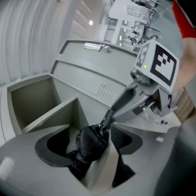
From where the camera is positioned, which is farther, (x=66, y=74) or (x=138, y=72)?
(x=66, y=74)

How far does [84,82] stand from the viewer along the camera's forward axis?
0.791 feet

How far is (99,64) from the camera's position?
0.215 m

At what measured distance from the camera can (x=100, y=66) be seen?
21.4 centimetres

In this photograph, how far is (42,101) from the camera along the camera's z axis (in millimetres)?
276

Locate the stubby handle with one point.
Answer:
[108, 114]

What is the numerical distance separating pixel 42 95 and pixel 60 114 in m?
0.212

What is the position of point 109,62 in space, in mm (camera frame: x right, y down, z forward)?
(49, -143, 210)

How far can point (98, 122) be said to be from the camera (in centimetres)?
30.2

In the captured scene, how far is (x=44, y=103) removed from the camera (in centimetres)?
29.3

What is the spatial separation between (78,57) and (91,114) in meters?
0.288

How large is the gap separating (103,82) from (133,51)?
7.30 inches

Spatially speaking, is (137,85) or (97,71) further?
(97,71)

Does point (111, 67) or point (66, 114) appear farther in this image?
point (66, 114)

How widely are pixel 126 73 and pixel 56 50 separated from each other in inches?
62.11

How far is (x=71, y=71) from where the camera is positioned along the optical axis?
9.74 inches

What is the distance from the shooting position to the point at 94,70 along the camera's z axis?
220 millimetres

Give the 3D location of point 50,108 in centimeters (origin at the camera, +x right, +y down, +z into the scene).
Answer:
(-36.4, 8.6, 35.5)
